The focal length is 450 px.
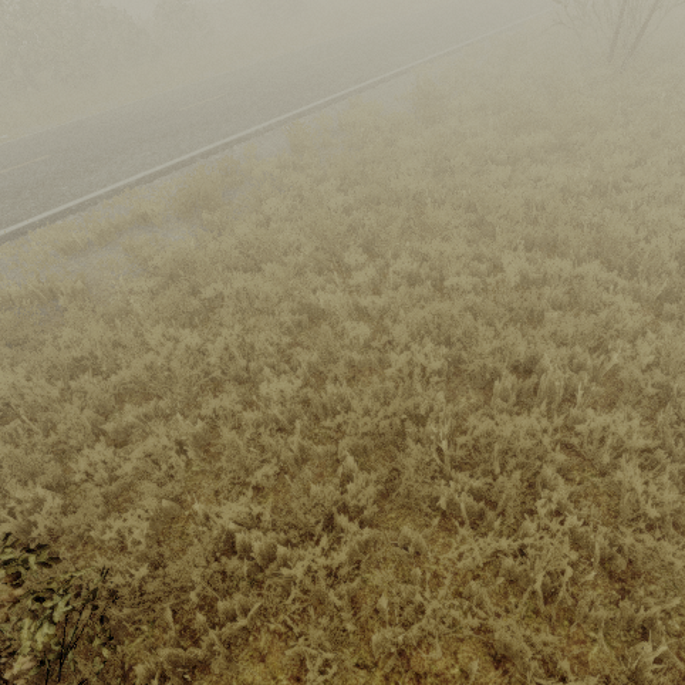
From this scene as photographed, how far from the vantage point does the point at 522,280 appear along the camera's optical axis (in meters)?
6.51

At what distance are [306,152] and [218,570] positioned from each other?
9427mm

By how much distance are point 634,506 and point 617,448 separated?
1.89ft

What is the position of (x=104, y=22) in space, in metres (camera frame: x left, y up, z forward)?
(10.17, 13.63, 20.96)

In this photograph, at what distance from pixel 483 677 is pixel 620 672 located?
95 cm

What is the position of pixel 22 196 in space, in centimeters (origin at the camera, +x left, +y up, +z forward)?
(719, 322, 1074)

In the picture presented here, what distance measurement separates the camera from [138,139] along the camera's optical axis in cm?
1297

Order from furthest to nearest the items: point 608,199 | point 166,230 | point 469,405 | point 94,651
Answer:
point 166,230
point 608,199
point 469,405
point 94,651

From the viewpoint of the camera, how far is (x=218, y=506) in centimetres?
413

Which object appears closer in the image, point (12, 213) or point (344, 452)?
point (344, 452)

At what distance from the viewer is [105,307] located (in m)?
6.84

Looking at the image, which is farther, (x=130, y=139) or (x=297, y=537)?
(x=130, y=139)

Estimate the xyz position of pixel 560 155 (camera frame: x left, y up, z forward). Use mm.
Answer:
(-4593, 3878, 9742)

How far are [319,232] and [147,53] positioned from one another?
2077 cm

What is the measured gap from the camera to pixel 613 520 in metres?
3.77

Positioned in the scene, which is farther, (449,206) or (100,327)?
(449,206)

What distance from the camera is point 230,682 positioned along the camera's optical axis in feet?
10.7

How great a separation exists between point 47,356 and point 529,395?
19.1 ft

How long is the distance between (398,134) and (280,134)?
140 inches

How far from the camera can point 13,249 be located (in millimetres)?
9040

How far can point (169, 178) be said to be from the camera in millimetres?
11144

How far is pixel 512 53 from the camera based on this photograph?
1504 cm

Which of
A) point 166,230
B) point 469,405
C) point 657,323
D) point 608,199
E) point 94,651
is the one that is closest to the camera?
point 94,651
